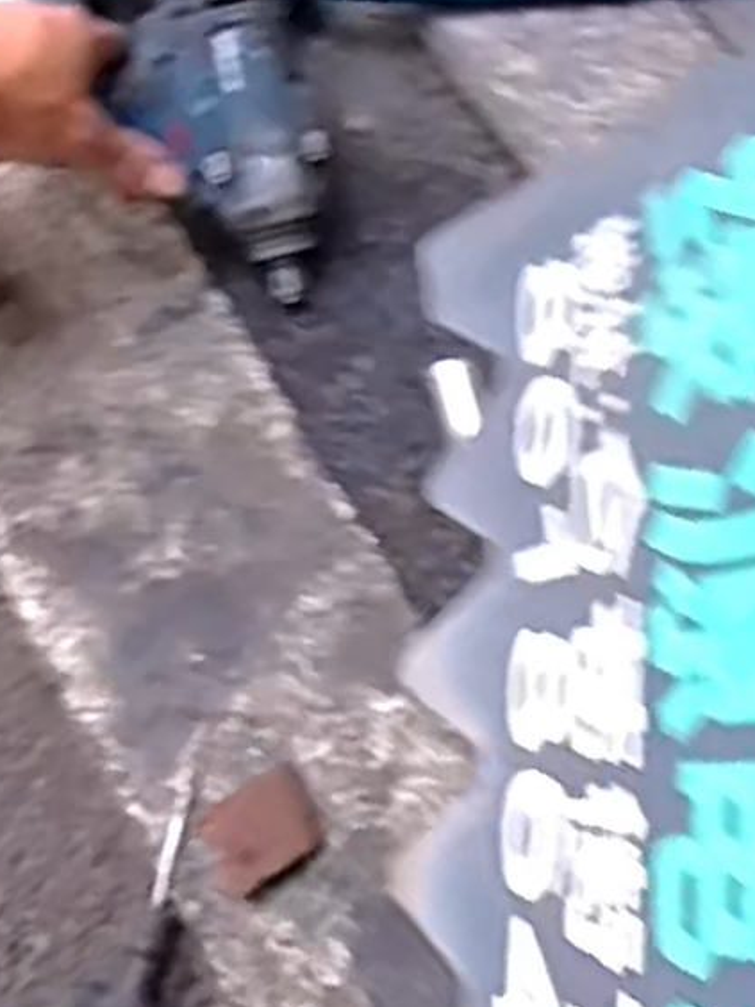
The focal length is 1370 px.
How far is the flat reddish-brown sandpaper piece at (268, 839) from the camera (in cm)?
57.7
